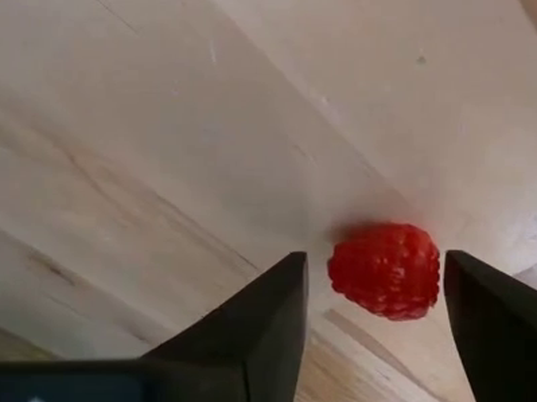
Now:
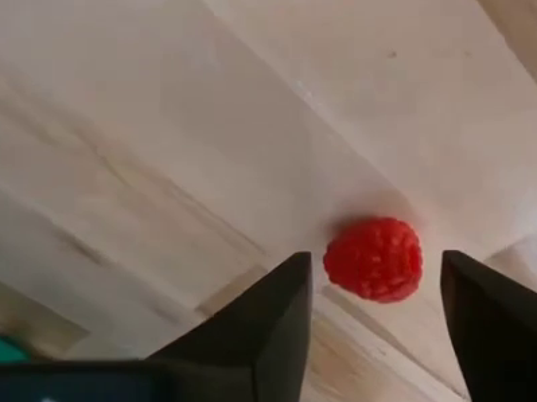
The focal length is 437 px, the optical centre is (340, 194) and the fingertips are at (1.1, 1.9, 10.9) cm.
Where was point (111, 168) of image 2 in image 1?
[90, 181]
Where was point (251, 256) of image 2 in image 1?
[244, 274]
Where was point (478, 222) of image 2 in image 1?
[496, 238]
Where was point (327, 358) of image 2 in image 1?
[325, 382]
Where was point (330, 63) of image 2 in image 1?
[347, 67]
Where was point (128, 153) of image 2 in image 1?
[110, 164]
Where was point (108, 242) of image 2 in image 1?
[83, 261]
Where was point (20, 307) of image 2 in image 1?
out of view
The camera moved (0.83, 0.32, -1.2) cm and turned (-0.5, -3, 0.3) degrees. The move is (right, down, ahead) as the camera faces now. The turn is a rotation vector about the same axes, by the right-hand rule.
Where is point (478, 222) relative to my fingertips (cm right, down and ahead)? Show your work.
Match in image 1: (496, 238)
Lens distortion: small
Without the rotation = (496, 238) rotated by (0.5, 3, -0.3) degrees = (522, 234)
Disparity in x = 522 - 478 = 44 px
Pixels from centre = 522 - 340 = 182 px
Depth = (focal length · move right - pixels from centre · move ahead) / disparity = (437 · 0.83 - 182 · (-1.2)) / 44 = (362.71 - (-218.4)) / 44 = 581.11 / 44 = 13.2 cm
Right of the camera = (x - centre x) · depth / focal length = (478 - 340) · 13.2 / 437 = 4.2 cm
Down from the camera = (y - centre y) · depth / focal length = (222 - 194) · 13.2 / 437 = 0.8 cm
Offset = (right, down, depth) - fingertips = (4.2, 0.8, 13.2) - (1.1, 1.9, 10.9) = (3.1, -1.1, 2.3) cm
If I closed now, would that point be between the fingertips? no
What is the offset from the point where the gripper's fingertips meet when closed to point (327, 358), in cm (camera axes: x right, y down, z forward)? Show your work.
Match in image 1: (325, 382)
Lens distortion: small
Without the rotation = (325, 382) rotated by (0.5, 3, -0.3) degrees = (349, 377)
Disparity in x = 349 - 327 = 22 px
Pixels from centre = 349 - 340 = 9 px
Depth = (focal length · move right - pixels from centre · move ahead) / disparity = (437 · 0.83 - 9 · (-1.2)) / 22 = (362.71 - (-10.8)) / 22 = 373.51 / 22 = 17.0 cm
Right of the camera = (x - centre x) · depth / focal length = (327 - 340) · 17.0 / 437 = -0.5 cm
Down from the camera = (y - centre y) · depth / focal length = (358 - 194) · 17.0 / 437 = 6.4 cm
Offset = (right, down, depth) - fingertips = (-0.5, 6.4, 17.0) - (1.1, 1.9, 10.9) = (-1.6, 4.5, 6.1) cm
If I closed now, would that point be between the fingertips? no
